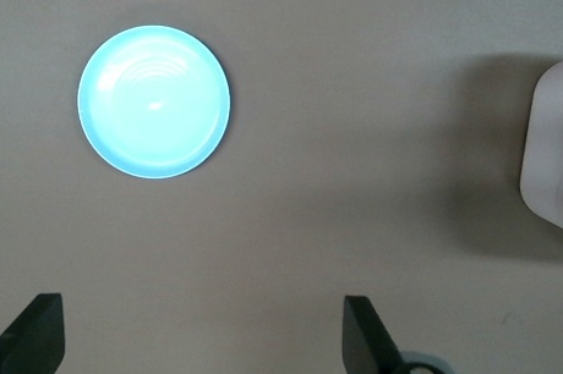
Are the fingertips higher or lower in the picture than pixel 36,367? The fingertips are higher in the picture.
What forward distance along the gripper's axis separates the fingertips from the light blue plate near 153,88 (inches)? Still 16.9 inches.
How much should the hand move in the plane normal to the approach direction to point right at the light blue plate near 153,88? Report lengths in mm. The gripper should go 88 millimeters left and 92 millimeters up.
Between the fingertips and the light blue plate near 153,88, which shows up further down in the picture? The fingertips are further down in the picture.
